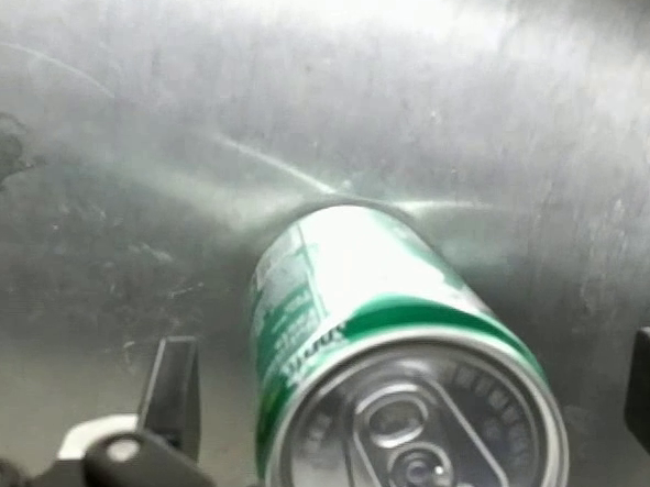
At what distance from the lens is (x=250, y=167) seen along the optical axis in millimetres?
231

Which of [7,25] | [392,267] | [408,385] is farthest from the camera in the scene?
[7,25]

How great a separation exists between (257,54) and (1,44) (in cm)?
6.9

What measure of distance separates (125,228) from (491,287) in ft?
0.361

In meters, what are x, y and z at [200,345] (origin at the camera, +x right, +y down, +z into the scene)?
(-0.038, 0.031, 0.241)

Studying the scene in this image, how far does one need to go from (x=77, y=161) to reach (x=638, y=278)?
169mm

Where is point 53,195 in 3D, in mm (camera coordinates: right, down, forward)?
(-77, -14, 225)

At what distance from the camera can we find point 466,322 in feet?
0.512

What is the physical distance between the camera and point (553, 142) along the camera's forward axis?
0.785ft

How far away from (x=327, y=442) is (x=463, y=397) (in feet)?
0.090

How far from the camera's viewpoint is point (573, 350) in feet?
0.833

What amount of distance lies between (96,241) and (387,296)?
0.337 feet

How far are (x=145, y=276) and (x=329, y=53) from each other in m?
0.082

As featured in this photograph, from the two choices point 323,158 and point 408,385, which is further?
point 323,158

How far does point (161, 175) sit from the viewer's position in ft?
0.748

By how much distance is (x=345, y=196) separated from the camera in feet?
0.774

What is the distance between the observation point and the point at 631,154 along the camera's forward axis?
0.796 ft

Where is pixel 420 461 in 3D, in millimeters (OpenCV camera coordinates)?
(18, 42, 157)

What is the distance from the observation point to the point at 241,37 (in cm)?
22.3

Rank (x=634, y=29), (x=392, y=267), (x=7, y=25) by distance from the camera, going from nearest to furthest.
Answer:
(x=392, y=267)
(x=7, y=25)
(x=634, y=29)

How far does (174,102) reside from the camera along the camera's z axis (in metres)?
0.224
